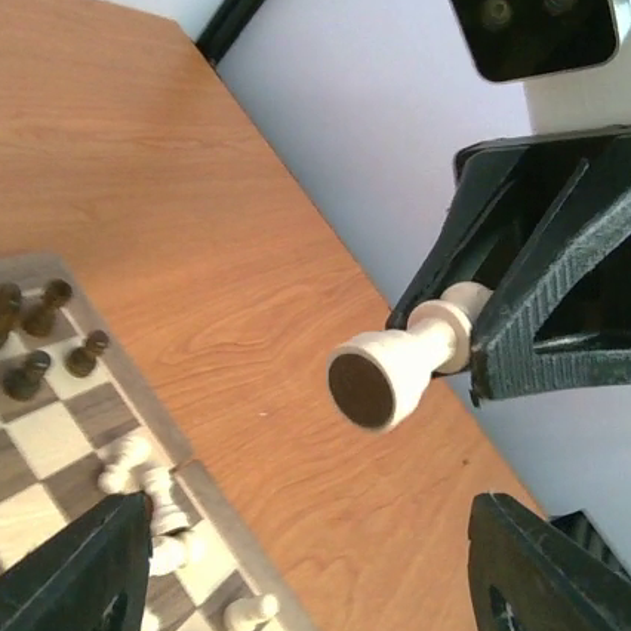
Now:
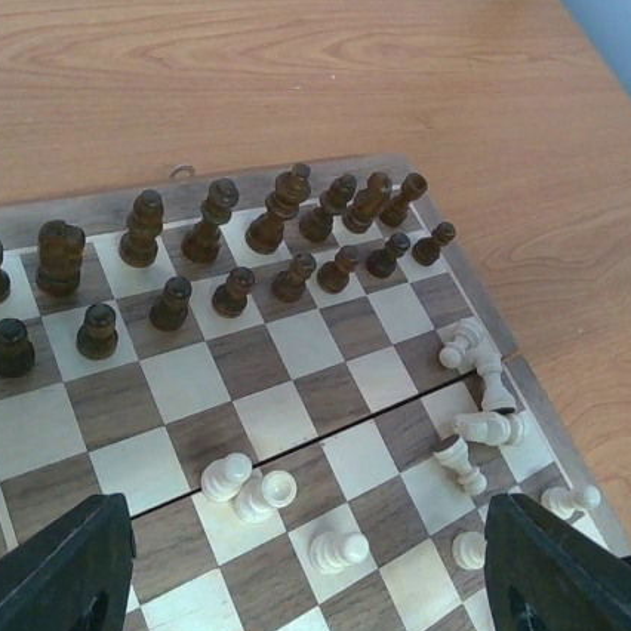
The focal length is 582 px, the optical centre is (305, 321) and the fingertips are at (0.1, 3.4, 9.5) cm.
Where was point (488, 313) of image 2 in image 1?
[158, 419]
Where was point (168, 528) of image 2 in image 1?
out of view
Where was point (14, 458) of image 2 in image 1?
out of view
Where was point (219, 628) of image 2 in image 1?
out of view
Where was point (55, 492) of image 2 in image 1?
out of view
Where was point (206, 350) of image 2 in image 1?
out of view
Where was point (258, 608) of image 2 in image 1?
out of view
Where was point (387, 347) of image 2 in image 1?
[31, 485]
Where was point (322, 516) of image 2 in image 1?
out of view
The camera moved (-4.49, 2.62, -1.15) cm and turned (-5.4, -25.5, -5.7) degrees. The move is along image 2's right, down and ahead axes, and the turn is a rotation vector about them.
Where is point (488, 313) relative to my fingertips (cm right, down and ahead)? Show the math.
Match in image 1: (158, 419)
Lens distortion: small
Corrected for the turn = (158, 419) rotated by (5.4, 25.5, 5.7) degrees = (415, 360)
Disparity in x = 415 − 488 = -73 px
Pixels from centre = 415 − 305 = 110 px
Depth = (focal length × move right − pixels from centre × move ahead) / disparity = (582 × (-4.49) − 110 × (-1.15)) / (-73) = (-2613.18 − (-126.5)) / (-73) = -2486.68 / (-73) = 34.1 cm
Right of the camera = (x − centre x) × depth / focal length = (488 − 305) × 34.1 / 582 = 10.7 cm
Down from the camera = (y − centre y) × depth / focal length = (313 − 321) × 34.1 / 582 = -0.5 cm
Offset = (right, down, depth) − fingertips = (10.7, -0.5, 34.1) − (0.1, 3.4, 9.5) = (10.6, -3.9, 24.6) cm
Between the fingers? no
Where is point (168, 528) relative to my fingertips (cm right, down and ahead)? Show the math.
Match in image 1: out of view, so can't triangulate
Estimated depth ≈ 21.6 cm
Right of the camera = (x − centre x) × depth / focal length = (168 − 305) × 21.6 / 582 = -5.1 cm
Down from the camera = (y − centre y) × depth / focal length = (528 − 321) × 21.6 / 582 = 7.7 cm
Offset = (right, down, depth) − fingertips = (-5.1, 7.7, 21.6) − (0.1, 3.4, 9.5) = (-5.2, 4.3, 12.1) cm
Between the fingers? no
